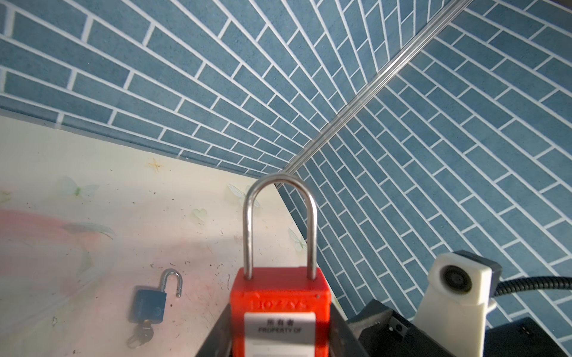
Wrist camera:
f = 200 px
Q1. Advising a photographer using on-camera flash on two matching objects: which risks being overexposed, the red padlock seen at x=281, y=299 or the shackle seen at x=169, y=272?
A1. The red padlock

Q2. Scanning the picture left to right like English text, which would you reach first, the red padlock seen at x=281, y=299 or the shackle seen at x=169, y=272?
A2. The shackle

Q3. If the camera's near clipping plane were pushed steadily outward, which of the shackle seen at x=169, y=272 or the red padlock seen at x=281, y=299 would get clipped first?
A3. The red padlock

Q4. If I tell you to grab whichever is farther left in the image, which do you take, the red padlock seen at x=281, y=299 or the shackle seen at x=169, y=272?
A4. The shackle

